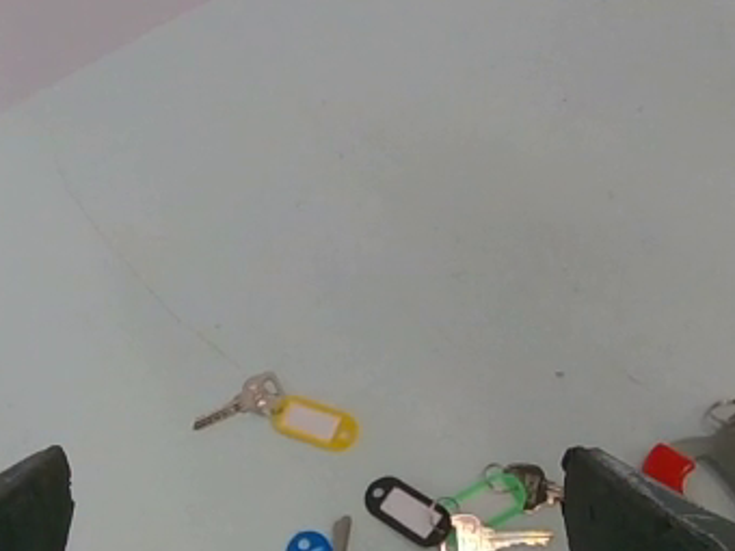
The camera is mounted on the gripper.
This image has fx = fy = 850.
Viewed from the camera, which direction does the yellow tag seen at (310, 420) move if it trades places with the green tag seen at (491, 482): right or left? -> Right
If you push the green tag seen at (491, 482) sideways from its right side, as seen from the camera, does it move toward the gripper or away from the gripper? -> Toward the gripper
As the camera sees it, are both 'the gripper isn't right of the black tag seen at (409, 508)' and 'the black tag seen at (409, 508) isn't left of the gripper' true? -> Yes
